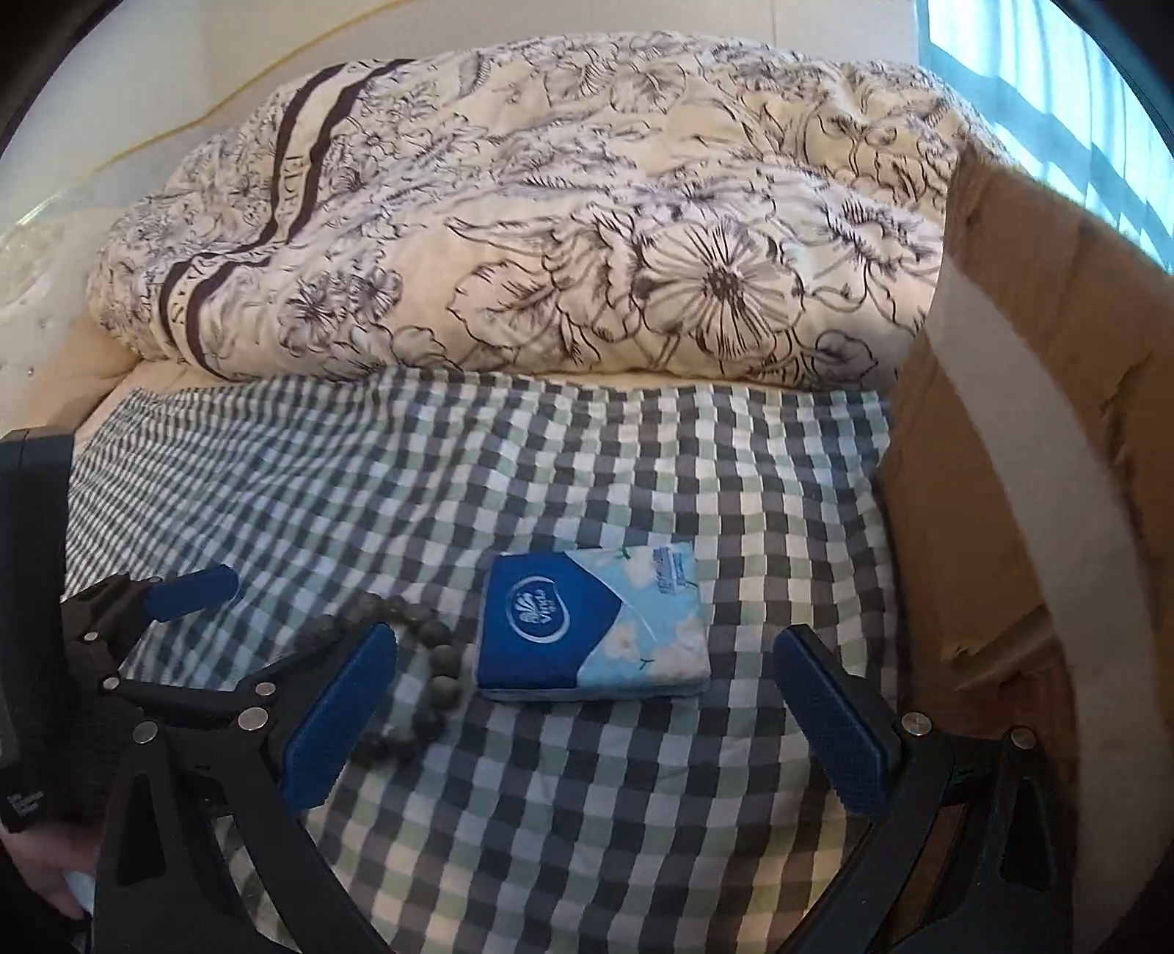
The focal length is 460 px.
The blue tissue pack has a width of 7.1 centimeters.
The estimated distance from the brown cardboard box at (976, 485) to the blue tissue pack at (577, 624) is 12.5 centimeters.
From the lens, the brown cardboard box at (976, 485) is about 8.6 centimeters away.
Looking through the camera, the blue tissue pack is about 13.8 centimeters away.
